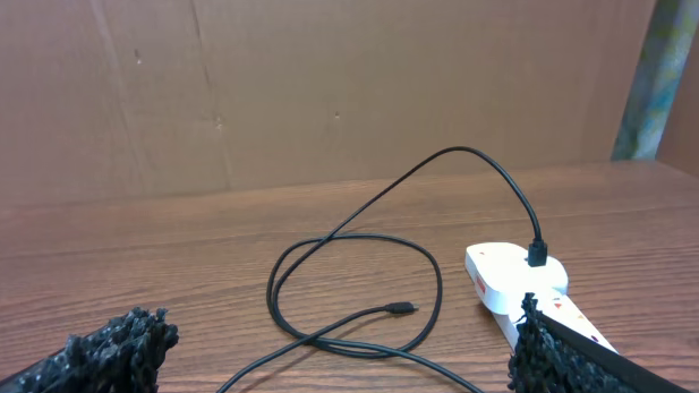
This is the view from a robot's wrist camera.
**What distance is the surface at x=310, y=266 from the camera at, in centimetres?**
42.5 cm.

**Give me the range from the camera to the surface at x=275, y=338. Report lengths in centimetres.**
Its depth is about 33.3 cm.

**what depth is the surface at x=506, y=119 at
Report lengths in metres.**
That's 0.609 m.

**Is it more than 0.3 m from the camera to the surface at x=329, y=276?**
Yes.

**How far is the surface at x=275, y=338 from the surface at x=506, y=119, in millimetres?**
Estimated: 499 mm.

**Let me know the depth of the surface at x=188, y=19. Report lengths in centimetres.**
It's roughly 52.7 cm from the lens.

